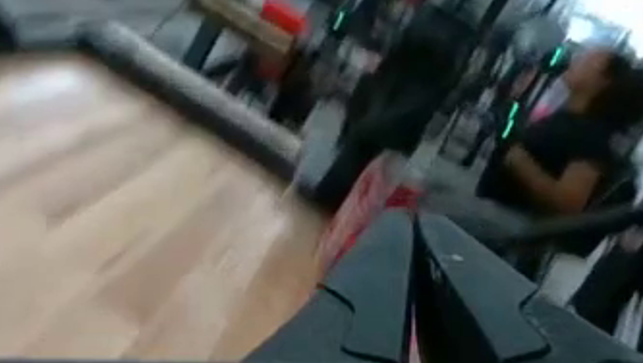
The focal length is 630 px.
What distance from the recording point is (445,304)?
0.082m

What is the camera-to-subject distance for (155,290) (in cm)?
44.6

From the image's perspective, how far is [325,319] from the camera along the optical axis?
68 mm

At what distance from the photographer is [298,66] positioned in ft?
5.813

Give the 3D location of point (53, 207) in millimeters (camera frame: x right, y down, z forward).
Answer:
(-192, 18, 463)

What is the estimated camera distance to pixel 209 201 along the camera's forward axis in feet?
2.003

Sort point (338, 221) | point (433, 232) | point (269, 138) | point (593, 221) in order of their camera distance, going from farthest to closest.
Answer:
point (269, 138) > point (593, 221) > point (338, 221) > point (433, 232)

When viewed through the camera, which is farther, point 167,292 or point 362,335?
point 167,292

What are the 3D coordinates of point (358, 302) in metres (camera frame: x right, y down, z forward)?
(0.004, 0.013, 0.072)

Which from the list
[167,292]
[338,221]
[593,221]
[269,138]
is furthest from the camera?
[269,138]

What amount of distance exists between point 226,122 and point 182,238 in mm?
291

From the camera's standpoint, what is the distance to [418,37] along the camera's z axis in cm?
60.0

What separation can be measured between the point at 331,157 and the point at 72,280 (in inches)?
17.36

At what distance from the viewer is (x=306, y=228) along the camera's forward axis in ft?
2.235

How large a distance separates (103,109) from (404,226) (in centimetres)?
61.4

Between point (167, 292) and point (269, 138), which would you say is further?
point (269, 138)

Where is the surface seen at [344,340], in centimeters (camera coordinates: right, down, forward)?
(0.2, 1.6, 6.4)

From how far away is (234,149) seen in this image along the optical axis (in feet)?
2.520

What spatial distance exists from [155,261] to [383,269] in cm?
41.9

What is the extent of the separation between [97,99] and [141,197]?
17.9 centimetres

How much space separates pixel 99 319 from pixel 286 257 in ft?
0.753

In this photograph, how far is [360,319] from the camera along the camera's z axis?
68 millimetres

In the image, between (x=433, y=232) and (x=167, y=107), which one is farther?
(x=167, y=107)
